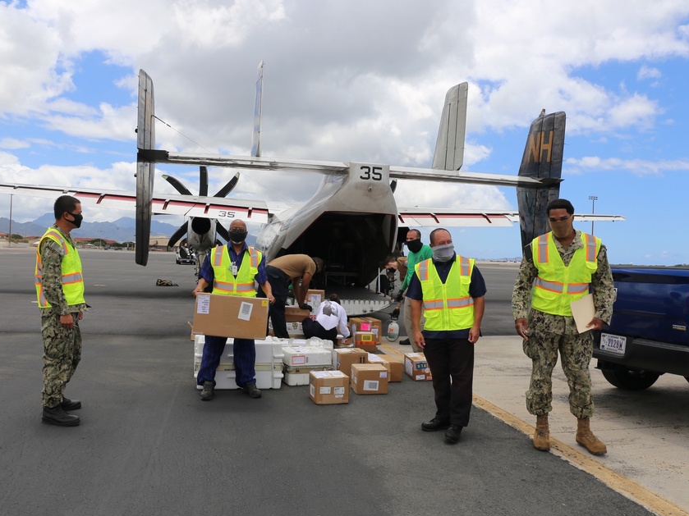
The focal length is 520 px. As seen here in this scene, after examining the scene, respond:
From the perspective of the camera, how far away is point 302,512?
3.19m

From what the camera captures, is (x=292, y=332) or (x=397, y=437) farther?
(x=292, y=332)

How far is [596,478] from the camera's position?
12.4ft

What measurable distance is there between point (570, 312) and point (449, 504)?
1.90m

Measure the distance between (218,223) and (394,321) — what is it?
10144 mm

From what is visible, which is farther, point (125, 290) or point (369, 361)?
point (125, 290)

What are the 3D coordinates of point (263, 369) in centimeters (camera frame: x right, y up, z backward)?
(-95, -130, -610)

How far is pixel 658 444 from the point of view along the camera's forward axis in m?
4.54

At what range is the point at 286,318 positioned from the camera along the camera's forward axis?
8.83 metres

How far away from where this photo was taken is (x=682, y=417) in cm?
536

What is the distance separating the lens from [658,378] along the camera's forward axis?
6880mm

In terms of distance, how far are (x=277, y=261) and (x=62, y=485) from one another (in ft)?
17.7

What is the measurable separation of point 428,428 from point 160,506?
245cm

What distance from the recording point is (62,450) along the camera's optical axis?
4.05 metres

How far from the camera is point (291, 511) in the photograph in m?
3.20

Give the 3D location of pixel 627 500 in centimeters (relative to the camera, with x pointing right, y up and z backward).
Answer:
(186, -159, -344)

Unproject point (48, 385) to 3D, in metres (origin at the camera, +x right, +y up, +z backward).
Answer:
(-2.59, -1.12, -4.59)

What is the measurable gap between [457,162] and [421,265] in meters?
5.92

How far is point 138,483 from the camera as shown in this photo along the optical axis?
11.6 ft

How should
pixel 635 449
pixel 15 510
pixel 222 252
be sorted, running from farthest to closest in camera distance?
pixel 222 252, pixel 635 449, pixel 15 510

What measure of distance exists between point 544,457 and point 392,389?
2.36m

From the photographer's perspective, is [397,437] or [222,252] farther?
[222,252]

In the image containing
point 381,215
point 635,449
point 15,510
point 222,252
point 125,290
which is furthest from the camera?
point 125,290
